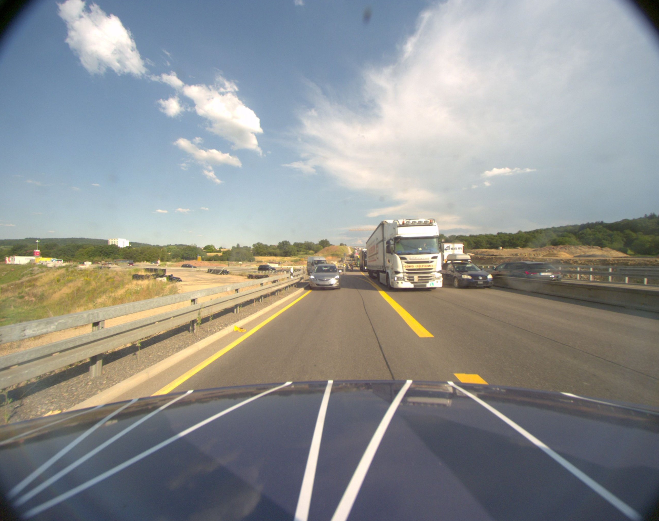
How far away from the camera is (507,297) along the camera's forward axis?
392 inches

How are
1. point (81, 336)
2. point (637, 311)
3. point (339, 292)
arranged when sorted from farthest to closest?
point (339, 292) > point (637, 311) > point (81, 336)

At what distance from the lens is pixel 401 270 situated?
1165cm

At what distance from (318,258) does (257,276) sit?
13.7 meters

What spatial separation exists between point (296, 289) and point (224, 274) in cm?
4195

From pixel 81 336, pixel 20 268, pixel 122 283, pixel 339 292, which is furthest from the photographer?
pixel 20 268

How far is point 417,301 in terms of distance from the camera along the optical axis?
946 centimetres

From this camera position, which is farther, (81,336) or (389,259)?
(389,259)

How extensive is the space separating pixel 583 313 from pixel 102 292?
50.1 m

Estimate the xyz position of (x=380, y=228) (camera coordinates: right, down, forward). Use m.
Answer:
(3.39, -2.14, 15.54)

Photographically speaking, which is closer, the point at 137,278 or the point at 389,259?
the point at 389,259

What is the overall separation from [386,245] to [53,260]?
368 ft

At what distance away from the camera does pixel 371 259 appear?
22.5m

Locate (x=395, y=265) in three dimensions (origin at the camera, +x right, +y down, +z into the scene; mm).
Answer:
(3349, 251, 11822)

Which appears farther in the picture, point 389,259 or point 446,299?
point 389,259

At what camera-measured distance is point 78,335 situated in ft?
9.84

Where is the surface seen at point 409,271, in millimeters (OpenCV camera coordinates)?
(4052, 550, 11678)

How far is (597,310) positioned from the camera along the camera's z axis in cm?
717

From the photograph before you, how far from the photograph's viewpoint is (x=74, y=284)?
47.5 m

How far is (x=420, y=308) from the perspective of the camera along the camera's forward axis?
813 cm

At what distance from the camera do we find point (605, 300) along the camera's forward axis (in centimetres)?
748

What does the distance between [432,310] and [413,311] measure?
645 millimetres

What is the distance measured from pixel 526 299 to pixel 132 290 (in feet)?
110
